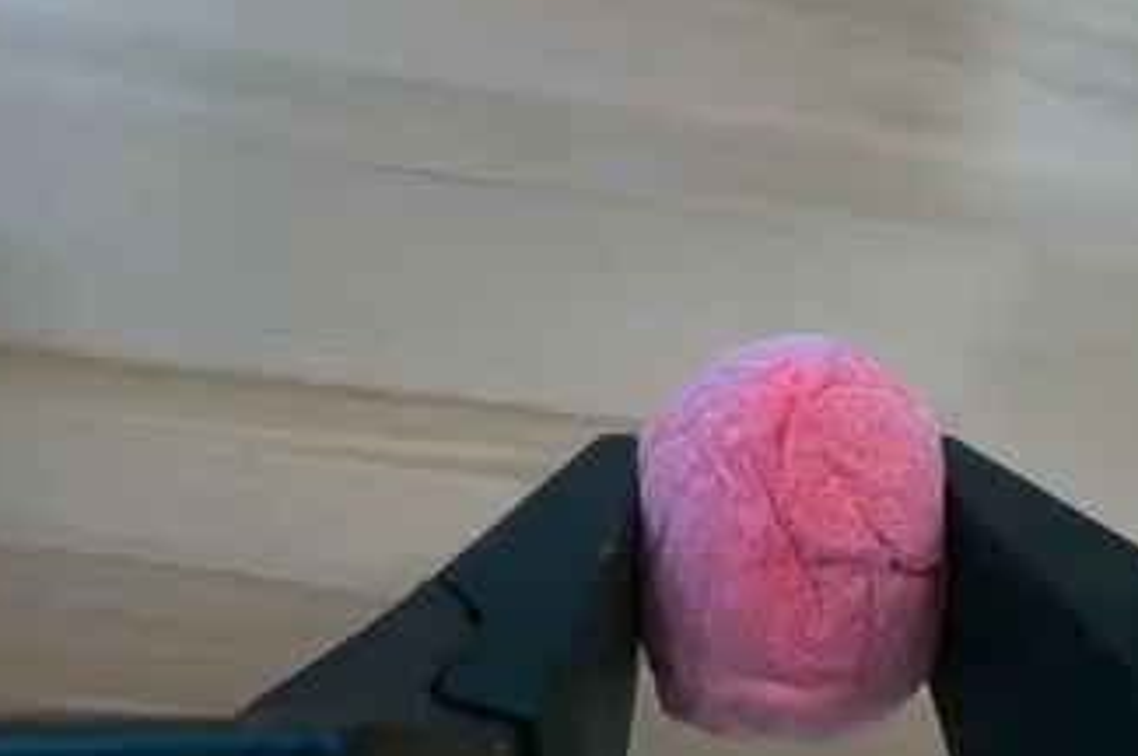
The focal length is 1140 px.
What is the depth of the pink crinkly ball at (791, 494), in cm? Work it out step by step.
Real size ≈ 3.2 cm
Endpoints: (791, 337), (791, 736)
Size in pixels = 736 − 337 = 399 px
Distance from the camera = focal length × real size / size in pixels = 1140 × 3.2 / 399 = 9.1 cm
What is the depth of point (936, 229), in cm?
15.8
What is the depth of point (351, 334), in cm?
14.0
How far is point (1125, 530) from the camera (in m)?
0.184
